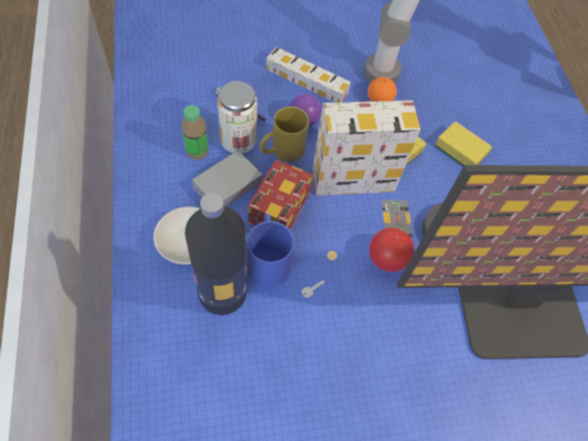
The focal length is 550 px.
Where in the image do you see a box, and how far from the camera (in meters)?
(228, 178), 1.089 meters

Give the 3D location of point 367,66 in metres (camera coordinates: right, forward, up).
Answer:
(0.168, 1.267, 0.353)

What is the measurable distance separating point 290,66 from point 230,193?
1.189 feet

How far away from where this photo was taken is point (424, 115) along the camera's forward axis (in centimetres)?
124.8

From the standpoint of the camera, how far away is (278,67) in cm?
125.9

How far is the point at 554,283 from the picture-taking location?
890mm

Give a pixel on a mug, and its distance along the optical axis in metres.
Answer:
(288,142), 1.101 metres

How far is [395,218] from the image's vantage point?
1106 millimetres

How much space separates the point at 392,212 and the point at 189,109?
0.45 metres

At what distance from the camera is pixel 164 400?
90.4 centimetres

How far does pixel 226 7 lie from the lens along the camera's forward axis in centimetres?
138.3

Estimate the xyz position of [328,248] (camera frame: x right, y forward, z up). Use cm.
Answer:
(6.7, 106.4, -5.4)

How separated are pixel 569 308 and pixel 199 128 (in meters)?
0.78

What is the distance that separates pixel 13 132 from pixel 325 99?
4.350ft

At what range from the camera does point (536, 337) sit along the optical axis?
991 mm

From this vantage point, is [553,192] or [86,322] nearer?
[553,192]

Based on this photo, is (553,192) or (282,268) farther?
(282,268)

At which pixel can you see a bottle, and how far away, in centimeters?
(217, 255), 78.0 centimeters

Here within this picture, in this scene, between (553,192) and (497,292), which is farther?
(497,292)

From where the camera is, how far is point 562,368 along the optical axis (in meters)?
0.98
